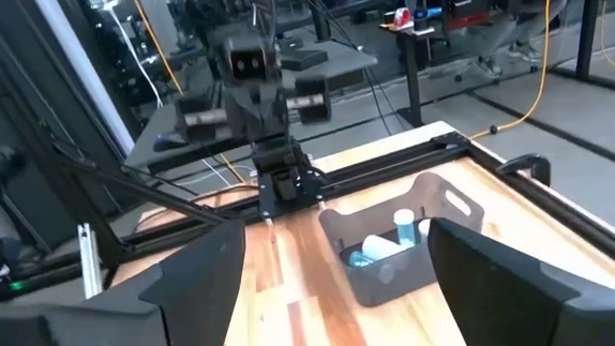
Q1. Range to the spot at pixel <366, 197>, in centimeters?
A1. 65 cm.

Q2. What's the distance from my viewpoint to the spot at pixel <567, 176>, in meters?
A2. 1.79 m.

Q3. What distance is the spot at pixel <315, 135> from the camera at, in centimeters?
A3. 299 cm.

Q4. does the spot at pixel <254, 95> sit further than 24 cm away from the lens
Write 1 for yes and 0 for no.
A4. 1

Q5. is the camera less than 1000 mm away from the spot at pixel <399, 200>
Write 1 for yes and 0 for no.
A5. 1

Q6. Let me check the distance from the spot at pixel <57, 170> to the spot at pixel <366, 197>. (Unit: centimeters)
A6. 53 cm.

